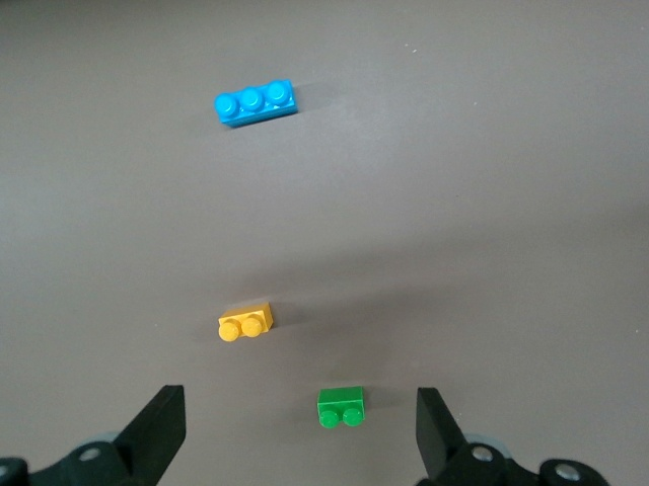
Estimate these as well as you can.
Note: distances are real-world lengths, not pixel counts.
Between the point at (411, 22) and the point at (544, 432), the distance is 60 cm.
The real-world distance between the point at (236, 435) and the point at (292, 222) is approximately 34 cm.
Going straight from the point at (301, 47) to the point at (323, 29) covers 4 cm.
